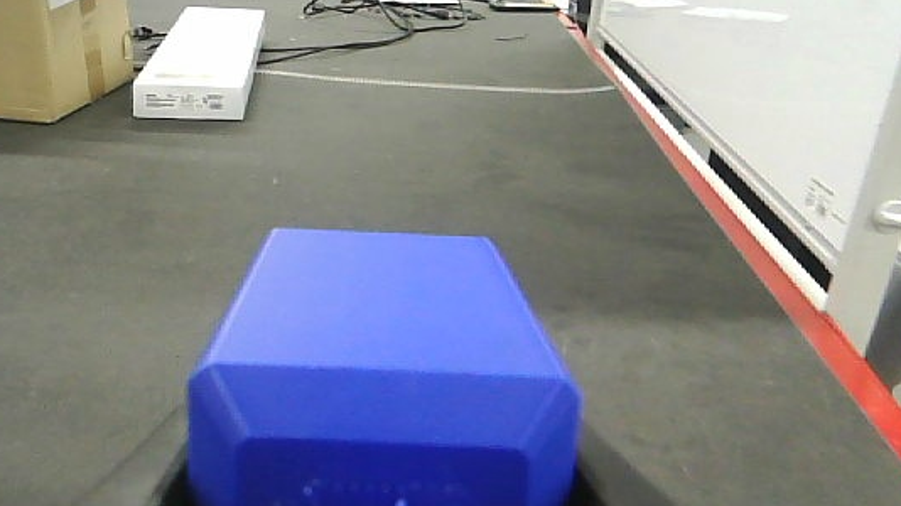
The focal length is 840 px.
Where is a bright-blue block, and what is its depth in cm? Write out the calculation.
Position in the image: (378, 382)
Edges: (189, 457), (573, 449)
Span in the image = sqrt((573 - 189)^2 + (457 - 449)^2) = 384 px
True span ≈ 4.5 cm
Distance = focal length * true span / span in the image = 840 * 4.5 / 384 = 9.8 cm
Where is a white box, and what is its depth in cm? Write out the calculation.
Position in the image: (199, 75)
Edges: (148, 61), (254, 65)
Span in the image = sqrt((254 - 148)^2 + (65 - 61)^2) = 106 px
True span ≈ 14.5 cm
Distance = focal length * true span / span in the image = 840 * 14.5 / 106 = 114.9 cm
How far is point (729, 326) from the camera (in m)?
0.647
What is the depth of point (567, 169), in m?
0.974
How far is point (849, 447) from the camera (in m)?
0.515
